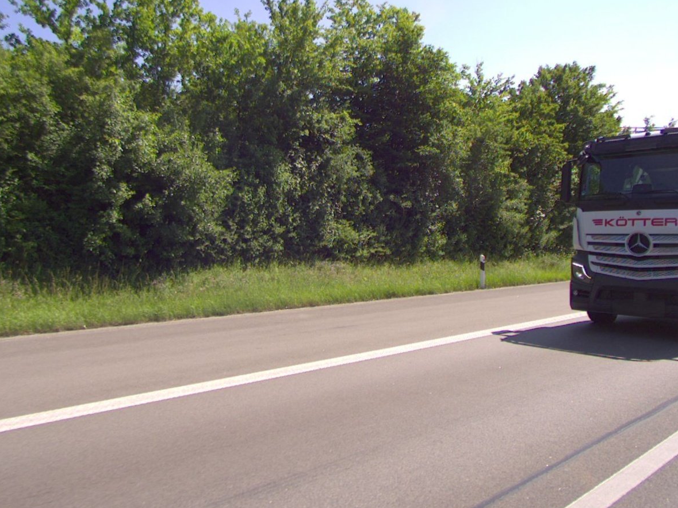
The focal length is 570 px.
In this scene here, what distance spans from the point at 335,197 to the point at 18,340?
42.1ft

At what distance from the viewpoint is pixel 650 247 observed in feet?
30.8

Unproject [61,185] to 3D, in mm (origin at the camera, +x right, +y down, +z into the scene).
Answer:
(-6473, -1540, 12762)

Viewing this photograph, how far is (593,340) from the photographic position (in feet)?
28.9

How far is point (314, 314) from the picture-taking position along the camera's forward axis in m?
11.3

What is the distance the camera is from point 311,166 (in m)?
18.1

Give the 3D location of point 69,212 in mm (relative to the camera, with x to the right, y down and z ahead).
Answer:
(-6327, -936, 12863)

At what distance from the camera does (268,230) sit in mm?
17480

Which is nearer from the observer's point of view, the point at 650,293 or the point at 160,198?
the point at 650,293

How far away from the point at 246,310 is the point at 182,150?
14.7ft

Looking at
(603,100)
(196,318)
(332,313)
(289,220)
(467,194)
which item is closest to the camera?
(196,318)

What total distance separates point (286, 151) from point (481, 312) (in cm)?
1021

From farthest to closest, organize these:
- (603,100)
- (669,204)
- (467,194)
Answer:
(603,100), (467,194), (669,204)

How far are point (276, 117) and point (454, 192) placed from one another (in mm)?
10108

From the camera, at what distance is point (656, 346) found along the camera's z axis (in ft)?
27.8

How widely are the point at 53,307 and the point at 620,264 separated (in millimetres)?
9589

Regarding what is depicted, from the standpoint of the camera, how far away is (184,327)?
9560mm

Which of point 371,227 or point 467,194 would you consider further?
point 467,194

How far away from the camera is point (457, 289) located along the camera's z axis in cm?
1746

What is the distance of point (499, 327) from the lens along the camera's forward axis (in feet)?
32.6

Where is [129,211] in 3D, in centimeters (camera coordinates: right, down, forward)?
(-496, -96, 1312)

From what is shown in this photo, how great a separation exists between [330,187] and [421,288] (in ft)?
21.7

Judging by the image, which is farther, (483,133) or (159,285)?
(483,133)
